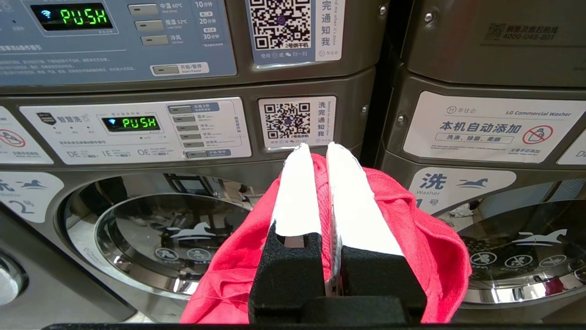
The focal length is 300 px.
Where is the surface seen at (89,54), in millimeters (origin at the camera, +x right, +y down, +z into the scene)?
(-219, -117, 317)

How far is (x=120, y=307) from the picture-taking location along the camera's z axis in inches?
40.45

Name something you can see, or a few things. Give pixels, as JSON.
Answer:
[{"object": "red garment", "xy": [430, 238]}]

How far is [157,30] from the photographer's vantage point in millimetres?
301

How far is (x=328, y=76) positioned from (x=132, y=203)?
425 millimetres

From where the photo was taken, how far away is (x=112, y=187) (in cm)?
50.9

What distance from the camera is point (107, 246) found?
2.115 feet

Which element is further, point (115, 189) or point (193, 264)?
point (193, 264)

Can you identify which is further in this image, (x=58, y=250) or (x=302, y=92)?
(x=58, y=250)

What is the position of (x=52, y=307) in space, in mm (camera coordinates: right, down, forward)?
(-756, 449, 924)

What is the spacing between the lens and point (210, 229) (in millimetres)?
624

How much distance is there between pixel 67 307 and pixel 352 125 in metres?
1.076

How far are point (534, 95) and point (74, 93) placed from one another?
543mm

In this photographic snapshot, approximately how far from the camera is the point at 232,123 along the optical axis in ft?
1.298

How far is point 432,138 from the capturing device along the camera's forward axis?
1.335 feet

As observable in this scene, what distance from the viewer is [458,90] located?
0.351 metres

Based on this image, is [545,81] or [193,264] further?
[193,264]

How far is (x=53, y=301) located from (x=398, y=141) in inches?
43.04
